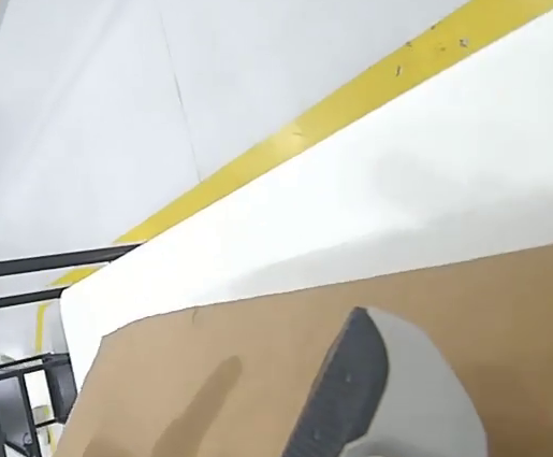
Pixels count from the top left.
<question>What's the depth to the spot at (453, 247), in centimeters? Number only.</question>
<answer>24.0</answer>
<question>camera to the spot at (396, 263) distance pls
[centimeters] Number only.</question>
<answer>26.7</answer>
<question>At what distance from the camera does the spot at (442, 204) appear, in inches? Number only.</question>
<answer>9.5</answer>
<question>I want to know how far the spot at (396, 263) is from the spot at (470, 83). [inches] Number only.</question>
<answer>3.2</answer>
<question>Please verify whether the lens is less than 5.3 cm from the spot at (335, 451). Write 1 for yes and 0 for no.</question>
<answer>0</answer>
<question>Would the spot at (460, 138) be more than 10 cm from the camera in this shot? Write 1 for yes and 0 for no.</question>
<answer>1</answer>
